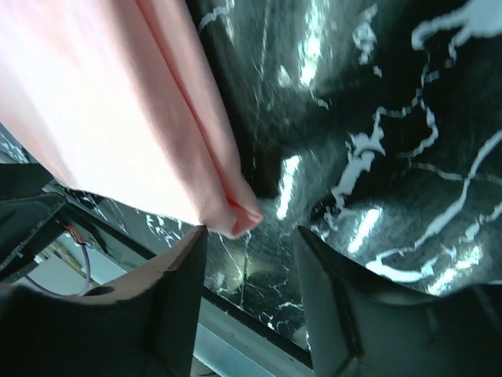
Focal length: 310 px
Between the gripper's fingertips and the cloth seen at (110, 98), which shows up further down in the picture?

the gripper's fingertips

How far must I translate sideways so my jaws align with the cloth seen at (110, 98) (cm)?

left: 5.6

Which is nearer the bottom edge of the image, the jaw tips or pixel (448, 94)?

the jaw tips

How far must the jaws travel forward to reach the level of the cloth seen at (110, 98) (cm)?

2.8

